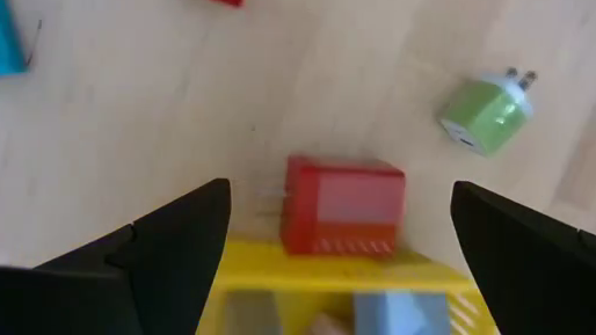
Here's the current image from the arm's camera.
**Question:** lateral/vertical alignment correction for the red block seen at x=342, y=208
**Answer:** Needs 0.3 inches right and 1.5 inches down to point at the red block seen at x=342, y=208.

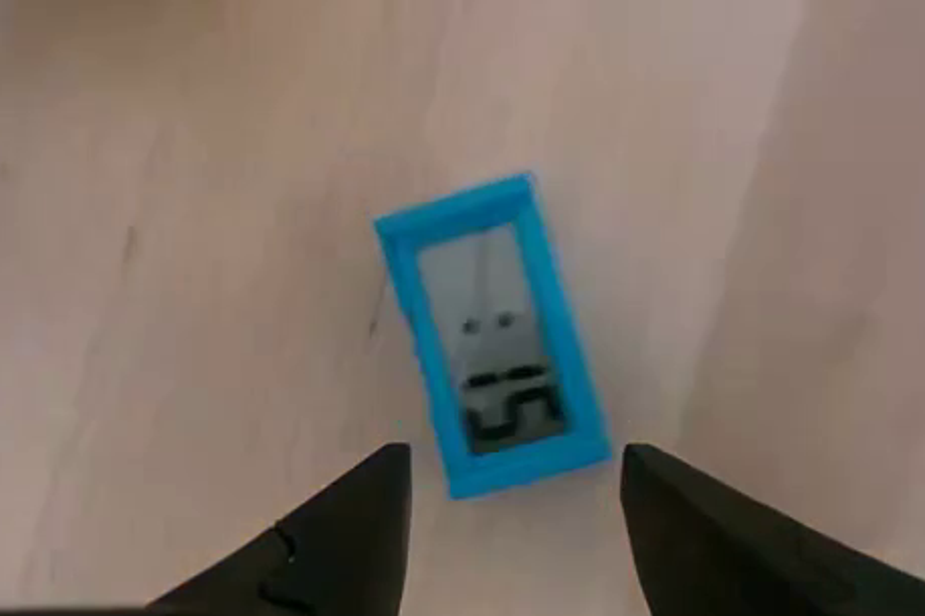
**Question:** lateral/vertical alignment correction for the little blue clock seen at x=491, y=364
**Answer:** Needs 0.2 inches left and 0.2 inches up to point at the little blue clock seen at x=491, y=364.

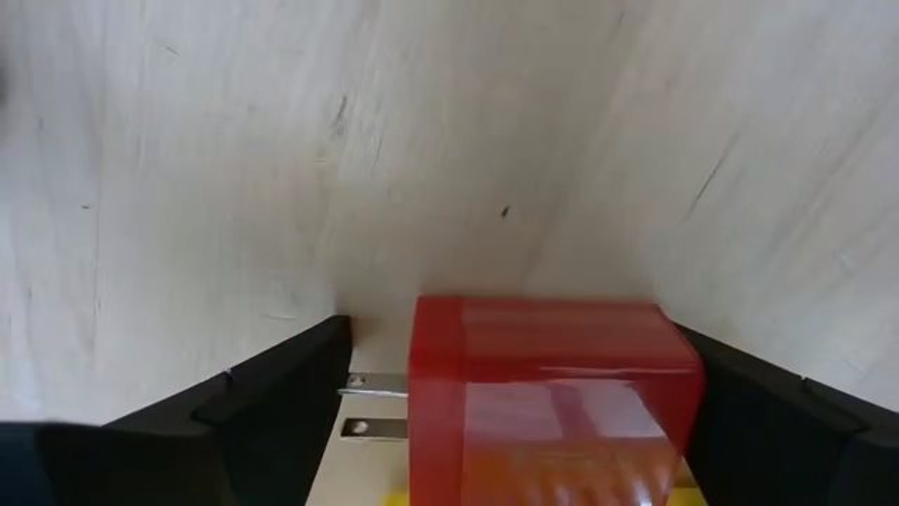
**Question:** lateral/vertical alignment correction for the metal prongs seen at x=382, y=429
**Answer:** Needs 1.1 inches left and 0.9 inches down to point at the metal prongs seen at x=382, y=429.

